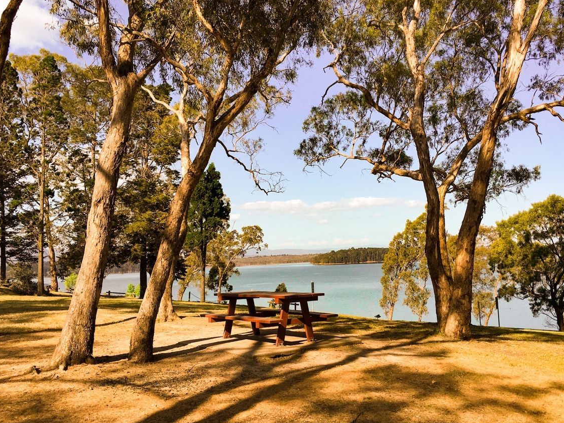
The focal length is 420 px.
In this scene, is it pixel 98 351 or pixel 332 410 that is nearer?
pixel 332 410

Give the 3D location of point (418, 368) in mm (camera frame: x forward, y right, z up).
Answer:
(5417, 1791, -2065)

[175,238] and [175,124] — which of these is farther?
[175,124]

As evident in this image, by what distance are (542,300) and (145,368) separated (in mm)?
21176

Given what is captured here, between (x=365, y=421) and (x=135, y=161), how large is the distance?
2444cm

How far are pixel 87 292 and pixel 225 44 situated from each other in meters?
4.41

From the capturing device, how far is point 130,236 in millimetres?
25066

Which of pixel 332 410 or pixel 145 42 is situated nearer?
pixel 332 410

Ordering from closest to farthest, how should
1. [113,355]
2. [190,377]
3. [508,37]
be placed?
1. [190,377]
2. [113,355]
3. [508,37]

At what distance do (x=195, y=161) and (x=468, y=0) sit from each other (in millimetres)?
9569

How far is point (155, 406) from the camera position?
3995 mm

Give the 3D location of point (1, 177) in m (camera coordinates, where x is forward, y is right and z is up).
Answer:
(28.69, -18.95, 2.32)

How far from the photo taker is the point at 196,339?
7.68 metres

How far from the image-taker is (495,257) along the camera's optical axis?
73.4 feet

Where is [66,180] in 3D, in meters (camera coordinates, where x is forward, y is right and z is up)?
(24.52, -12.50, 1.82)

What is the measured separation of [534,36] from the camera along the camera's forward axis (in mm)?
11669

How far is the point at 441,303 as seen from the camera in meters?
8.43

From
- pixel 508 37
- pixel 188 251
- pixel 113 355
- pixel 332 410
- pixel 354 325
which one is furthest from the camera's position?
pixel 188 251

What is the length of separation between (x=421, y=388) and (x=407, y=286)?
84.9ft

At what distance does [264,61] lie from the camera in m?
8.77

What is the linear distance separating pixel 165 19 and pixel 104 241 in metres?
4.90

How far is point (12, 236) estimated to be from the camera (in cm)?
3064

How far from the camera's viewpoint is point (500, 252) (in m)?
22.1
